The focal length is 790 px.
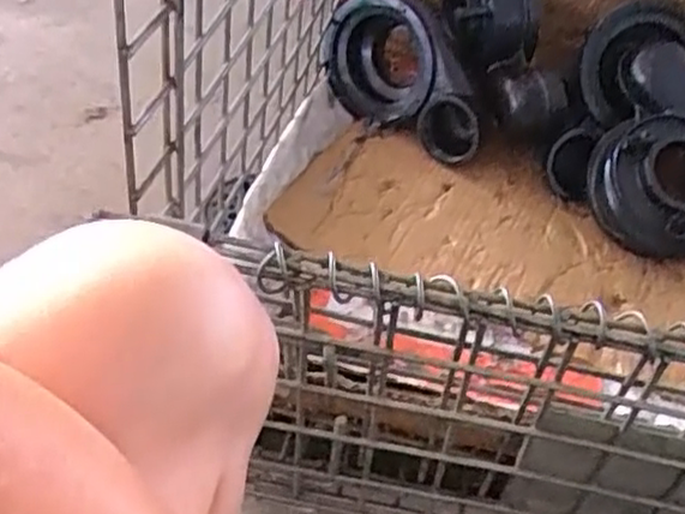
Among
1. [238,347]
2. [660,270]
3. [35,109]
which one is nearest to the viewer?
[238,347]

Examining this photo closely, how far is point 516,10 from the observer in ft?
2.562

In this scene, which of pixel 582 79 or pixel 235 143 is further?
pixel 582 79

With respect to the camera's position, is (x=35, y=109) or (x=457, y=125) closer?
(x=457, y=125)

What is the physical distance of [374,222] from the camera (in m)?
0.797

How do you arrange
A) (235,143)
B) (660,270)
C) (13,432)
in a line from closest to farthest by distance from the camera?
(13,432)
(235,143)
(660,270)

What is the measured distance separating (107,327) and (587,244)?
0.572 metres

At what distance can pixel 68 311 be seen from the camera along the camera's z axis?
12.25 inches

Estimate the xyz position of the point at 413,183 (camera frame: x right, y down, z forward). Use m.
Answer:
(0.074, -0.077, 0.824)

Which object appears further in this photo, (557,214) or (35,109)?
(35,109)

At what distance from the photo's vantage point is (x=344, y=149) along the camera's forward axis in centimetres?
85.9

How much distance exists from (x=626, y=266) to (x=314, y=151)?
1.119 feet

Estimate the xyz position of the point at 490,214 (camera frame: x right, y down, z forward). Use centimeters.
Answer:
(15.0, -4.3, 79.7)

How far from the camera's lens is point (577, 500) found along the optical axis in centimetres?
52.6

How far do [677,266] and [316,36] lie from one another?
0.433m

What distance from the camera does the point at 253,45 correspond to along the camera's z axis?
0.590 metres

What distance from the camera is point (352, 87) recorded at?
0.949 metres

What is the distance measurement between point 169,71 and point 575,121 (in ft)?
1.574

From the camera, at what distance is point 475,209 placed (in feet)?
2.626

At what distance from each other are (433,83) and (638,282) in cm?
29.1

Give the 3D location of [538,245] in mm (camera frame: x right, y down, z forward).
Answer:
(194, -11, 773)

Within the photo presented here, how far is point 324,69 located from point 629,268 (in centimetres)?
40.2

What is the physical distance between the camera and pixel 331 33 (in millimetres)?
868
